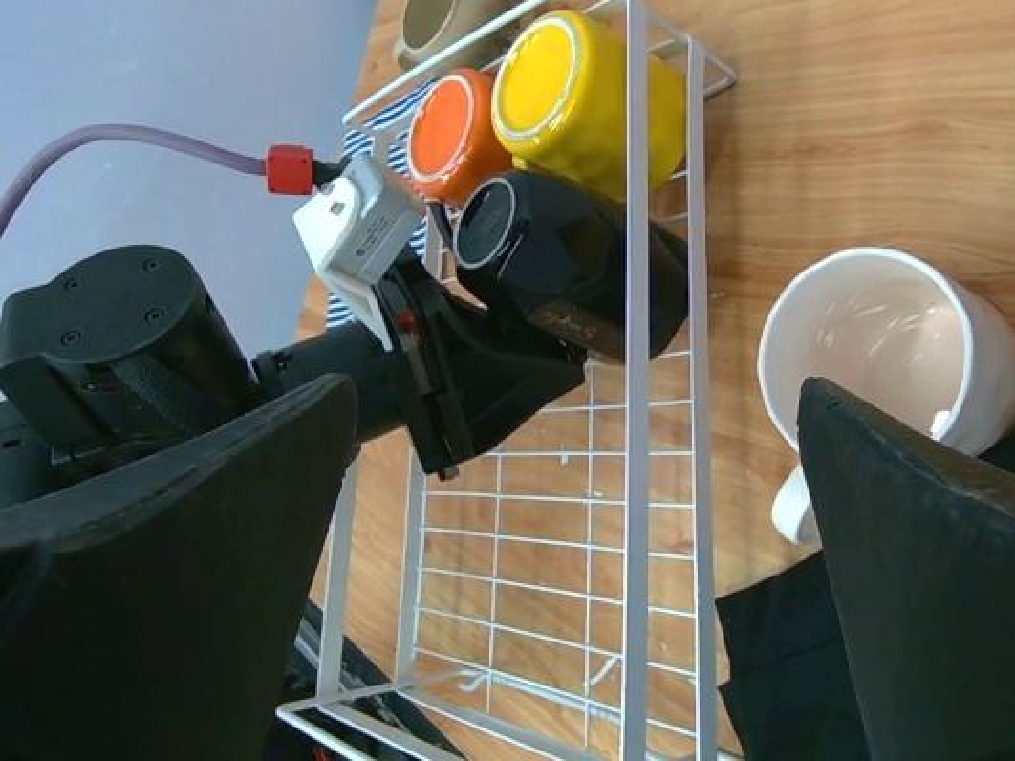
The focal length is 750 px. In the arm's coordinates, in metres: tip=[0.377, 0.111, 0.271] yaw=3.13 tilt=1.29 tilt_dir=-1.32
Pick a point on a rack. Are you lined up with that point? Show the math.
Rack: at (559, 635)
Spot straight below the gripper: (979, 475)
Error right in the image ≈ -0.274 m
Error up in the image ≈ -0.086 m
Image right, in the arm's axes = (cos(yaw), sin(yaw)) = (cos(3.13), sin(3.13)) = (-1.000, 0.012)
Image up, in the arm's axes = (-sin(yaw), cos(yaw)) = (-0.012, -1.000)
Move = error right · image right + error up · image up = -0.274 · (-1.000, 0.012) + (-0.086) · (-0.012, -1.000) = (0.275, 0.083) m
Goal = tip + move = (0.377, 0.111) + (0.275, 0.083) = (0.652, 0.194) m
Length of the move = √(0.275² + 0.083²) = 0.287 m
Lined up (within 0.02 m)? 0.287 ≥ 0.02, so no
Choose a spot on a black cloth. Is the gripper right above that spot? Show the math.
Black cloth: at (788, 693)
Spot straight below the gripper: (979, 475)
Error right in the image ≈ -0.089 m
Error up in the image ≈ -0.094 m
Image right, in the arm's axes = (cos(yaw), sin(yaw)) = (cos(3.13), sin(3.13)) = (-1.000, 0.012)
Image up, in the arm's axes = (-sin(yaw), cos(yaw)) = (-0.012, -1.000)
Move = error right · image right + error up · image up = -0.089 · (-1.000, 0.012) + (-0.094) · (-0.012, -1.000) = (0.090, 0.093) m
Goal = tip + move = (0.377, 0.111) + (0.090, 0.093) = (0.467, 0.204) m
Length of the move = √(0.090² + 0.093²) = 0.129 m
Lined up (within 0.02 m)? 0.129 ≥ 0.02, so no
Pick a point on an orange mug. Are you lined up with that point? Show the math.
Orange mug: at (455, 150)
Spot straight below the gripper: (979, 475)
Error right in the image ≈ -0.223 m
Error up in the image ≈ 0.191 m
Image right, in the arm's axes = (cos(yaw), sin(yaw)) = (cos(3.13), sin(3.13)) = (-1.000, 0.012)
Image up, in the arm's axes = (-sin(yaw), cos(yaw)) = (-0.012, -1.000)
Move = error right · image right + error up · image up = -0.223 · (-1.000, 0.012) + 0.191 · (-0.012, -1.000) = (0.221, -0.194) m
Goal = tip + move = (0.377, 0.111) + (0.221, -0.194) = (0.598, -0.083) m
Length of the move = √(0.221² + (-0.194)²) = 0.294 m
Lined up (within 0.02 m)? 0.294 ≥ 0.02, so no
